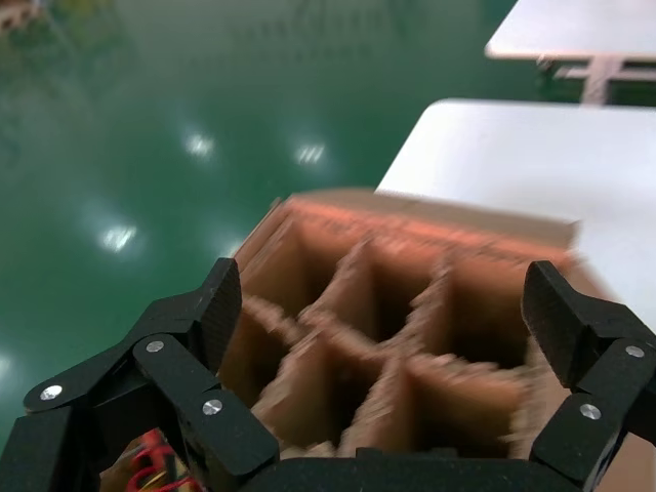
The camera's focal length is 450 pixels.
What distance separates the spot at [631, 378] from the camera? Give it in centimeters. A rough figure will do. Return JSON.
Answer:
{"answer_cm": 9}
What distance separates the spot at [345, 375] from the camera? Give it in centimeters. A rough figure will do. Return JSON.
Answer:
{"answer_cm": 38}
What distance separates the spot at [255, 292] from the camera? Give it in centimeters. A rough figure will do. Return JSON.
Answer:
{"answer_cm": 42}
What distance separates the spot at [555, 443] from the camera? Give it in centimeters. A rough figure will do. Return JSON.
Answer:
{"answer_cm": 7}
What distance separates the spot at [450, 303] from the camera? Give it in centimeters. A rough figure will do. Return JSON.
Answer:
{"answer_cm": 38}
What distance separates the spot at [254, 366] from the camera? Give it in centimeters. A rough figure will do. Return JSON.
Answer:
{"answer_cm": 42}
